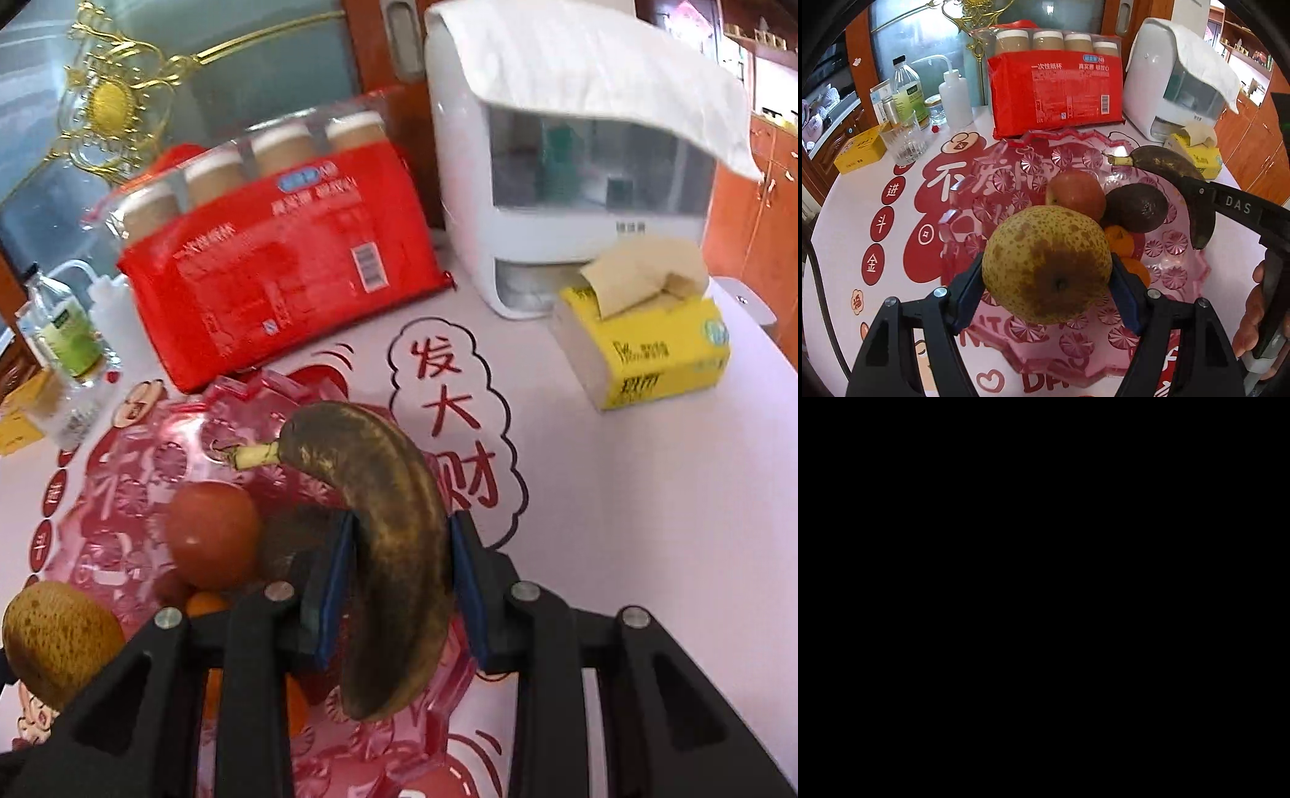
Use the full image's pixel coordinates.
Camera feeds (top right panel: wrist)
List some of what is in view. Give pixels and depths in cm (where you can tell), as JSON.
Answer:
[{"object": "speckled brown pear", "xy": [1046, 262], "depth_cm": 7.5}, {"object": "red apple", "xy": [1075, 192], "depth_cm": 18.7}, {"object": "dark avocado", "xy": [1136, 206], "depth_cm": 17.9}, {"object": "yellow box", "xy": [860, 150]}, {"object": "pink glass fruit bowl", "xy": [985, 190]}, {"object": "white dispenser", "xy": [1174, 89], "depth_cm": 24.4}]

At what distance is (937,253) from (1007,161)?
0.140 metres

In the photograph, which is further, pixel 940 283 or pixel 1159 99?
pixel 1159 99

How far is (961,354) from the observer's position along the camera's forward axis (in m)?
0.134

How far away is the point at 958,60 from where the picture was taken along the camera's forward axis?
0.325 meters

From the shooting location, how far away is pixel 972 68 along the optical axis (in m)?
0.357

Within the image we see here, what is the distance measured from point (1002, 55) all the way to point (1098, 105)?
202mm

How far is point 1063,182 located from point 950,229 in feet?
0.387

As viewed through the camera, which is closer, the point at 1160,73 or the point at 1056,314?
the point at 1056,314

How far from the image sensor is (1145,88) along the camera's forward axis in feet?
0.966

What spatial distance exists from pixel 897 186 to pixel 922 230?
122 mm

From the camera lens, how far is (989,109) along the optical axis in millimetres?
397

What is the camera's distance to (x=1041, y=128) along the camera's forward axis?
1.013ft

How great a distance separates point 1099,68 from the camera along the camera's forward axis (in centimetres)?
27.3

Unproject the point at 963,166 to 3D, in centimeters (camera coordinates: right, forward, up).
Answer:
(-13.3, 28.1, 6.7)

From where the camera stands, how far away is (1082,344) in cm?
11.6

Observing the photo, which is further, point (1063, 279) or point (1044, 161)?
point (1044, 161)

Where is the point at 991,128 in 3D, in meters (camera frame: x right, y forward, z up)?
(-0.109, 0.345, 0.157)
